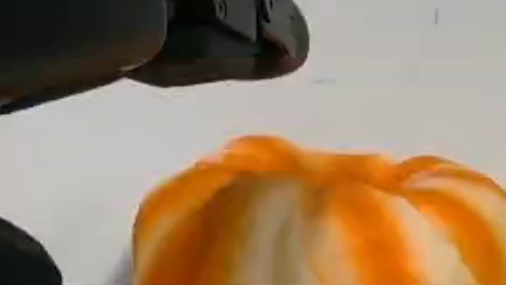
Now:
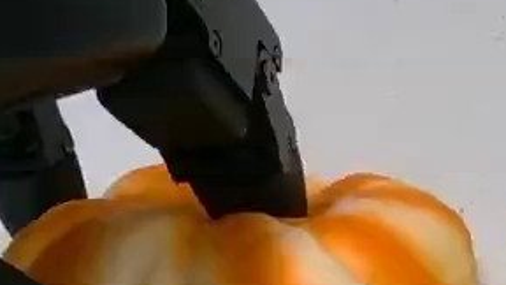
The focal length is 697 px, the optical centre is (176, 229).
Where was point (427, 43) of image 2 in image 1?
[475, 64]
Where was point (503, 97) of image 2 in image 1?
out of view
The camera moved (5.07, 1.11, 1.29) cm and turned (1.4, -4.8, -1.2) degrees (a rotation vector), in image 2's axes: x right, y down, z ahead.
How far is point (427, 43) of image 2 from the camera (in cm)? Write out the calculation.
Same point in image 1: (475, 64)
Lens distortion: small
Corrected for the turn = (475, 64) rotated by (-1.4, 4.8, 1.2) degrees = (548, 83)
Shift in x = 548 − 427 = 121 px
Pixels from centre = 548 − 176 = 372 px
Depth = (focal length × move right − pixels from centre × move ahead) / shift = (697 × 5.07 − 372 × 1.29) / 121 = (3533.79 − 479.88) / 121 = 3053.91 / 121 = 25.2 cm
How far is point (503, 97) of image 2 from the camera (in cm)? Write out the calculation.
Same point in image 1: out of view, so can't triangulate
Estimated depth ≈ 21.0 cm
